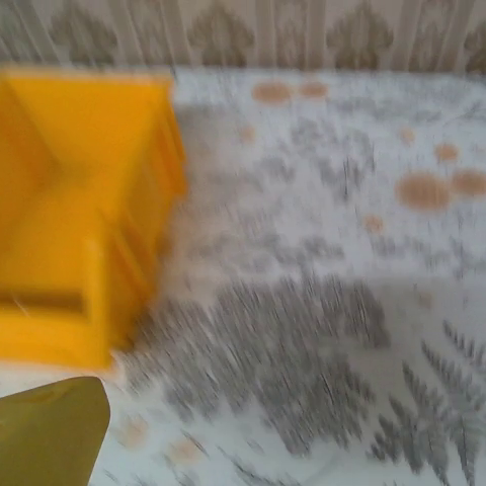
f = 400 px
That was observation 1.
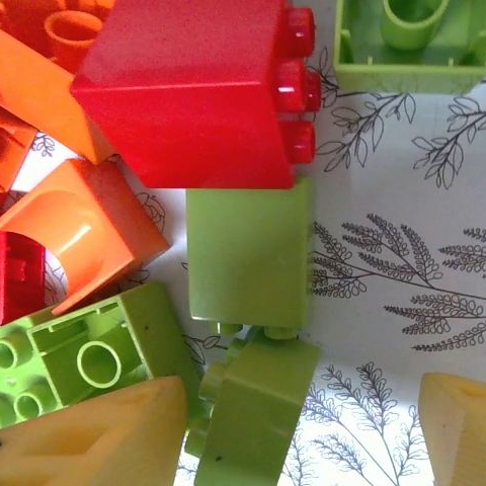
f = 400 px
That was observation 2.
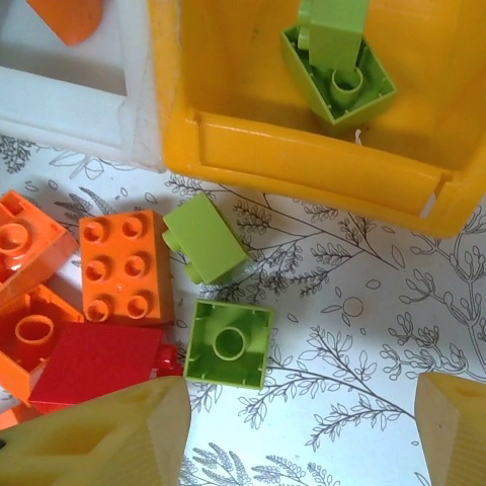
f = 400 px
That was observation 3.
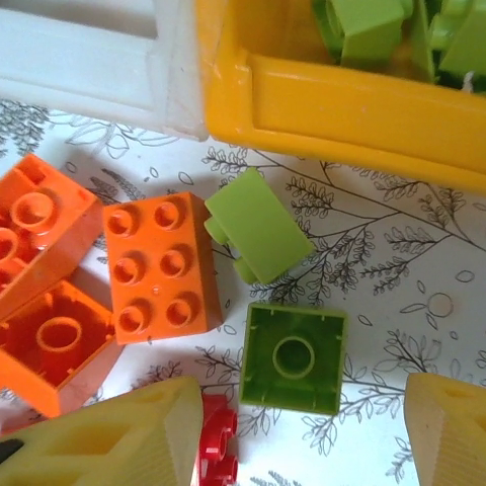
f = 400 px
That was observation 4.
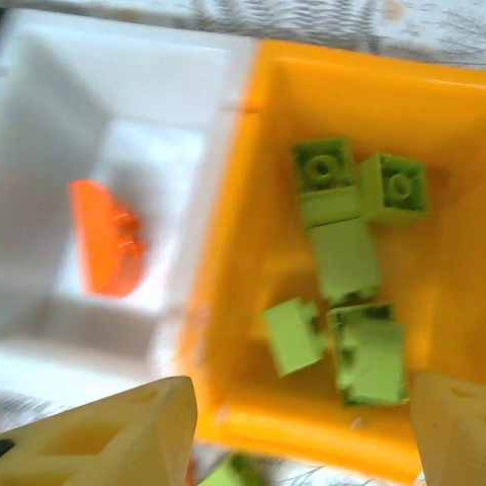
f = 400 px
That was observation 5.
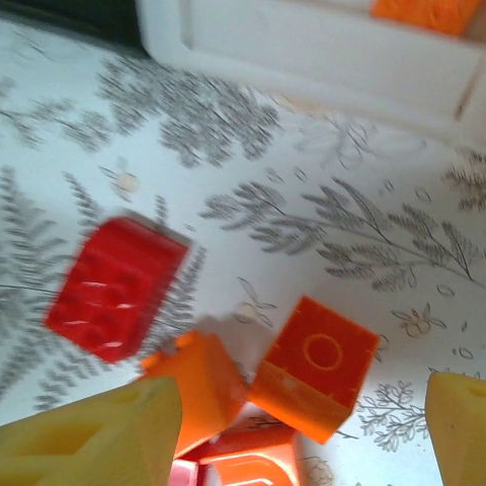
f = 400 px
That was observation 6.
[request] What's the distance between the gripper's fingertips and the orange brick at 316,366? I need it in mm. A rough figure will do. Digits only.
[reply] 31
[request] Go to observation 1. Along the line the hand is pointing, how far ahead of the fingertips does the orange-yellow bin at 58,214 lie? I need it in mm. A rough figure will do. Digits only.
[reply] 198
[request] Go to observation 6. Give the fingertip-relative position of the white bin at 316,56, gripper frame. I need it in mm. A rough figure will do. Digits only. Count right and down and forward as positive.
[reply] [+5, -72, +62]
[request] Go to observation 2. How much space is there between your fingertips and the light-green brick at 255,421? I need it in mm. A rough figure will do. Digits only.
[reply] 13
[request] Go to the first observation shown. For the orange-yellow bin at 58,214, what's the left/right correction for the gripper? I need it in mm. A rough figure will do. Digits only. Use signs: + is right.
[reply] -174
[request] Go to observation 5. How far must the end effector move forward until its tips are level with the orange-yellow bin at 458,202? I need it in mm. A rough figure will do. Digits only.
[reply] 130
